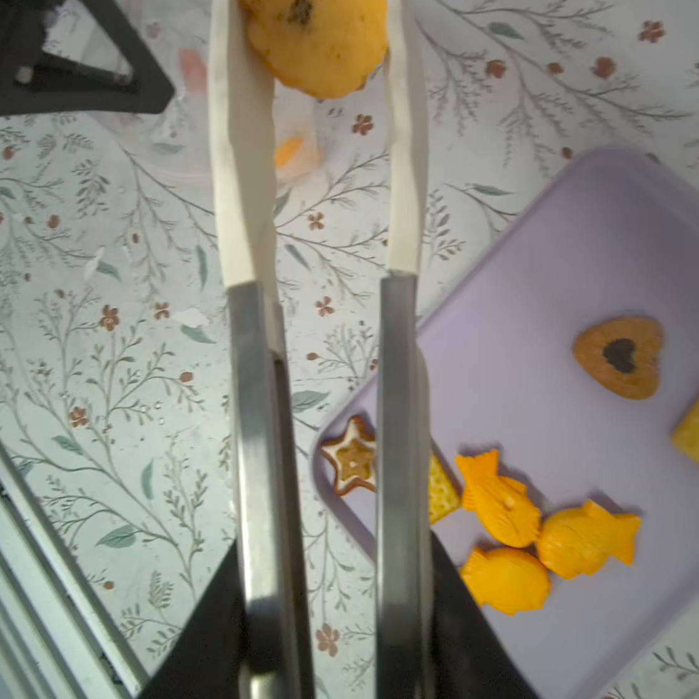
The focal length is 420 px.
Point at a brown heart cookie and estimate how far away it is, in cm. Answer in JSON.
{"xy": [616, 350], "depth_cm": 27.2}
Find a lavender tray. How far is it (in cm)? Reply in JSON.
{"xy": [620, 243], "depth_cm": 28.9}
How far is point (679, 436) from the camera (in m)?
0.264
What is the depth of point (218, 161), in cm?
8.6
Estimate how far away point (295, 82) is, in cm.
10.8
